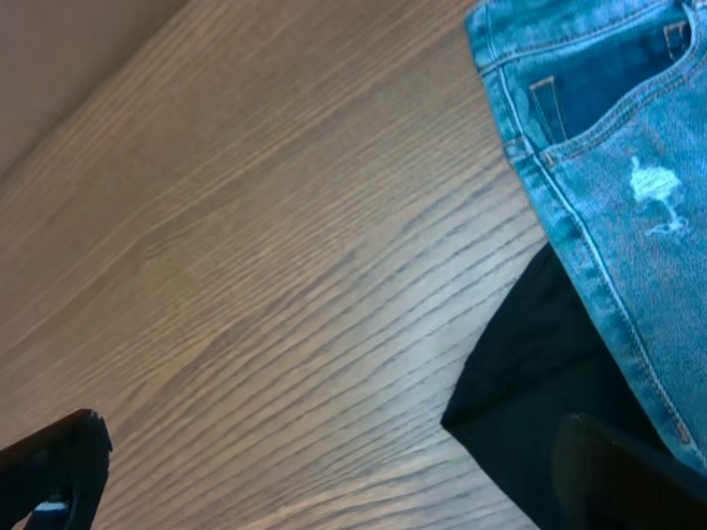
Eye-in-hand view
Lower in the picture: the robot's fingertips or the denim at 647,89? The robot's fingertips are lower in the picture.
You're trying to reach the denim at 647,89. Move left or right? Right, judging by the image.
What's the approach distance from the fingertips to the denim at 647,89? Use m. That'd be 0.162 m.
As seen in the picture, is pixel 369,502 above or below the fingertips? In the picture, pixel 369,502 is below the fingertips.
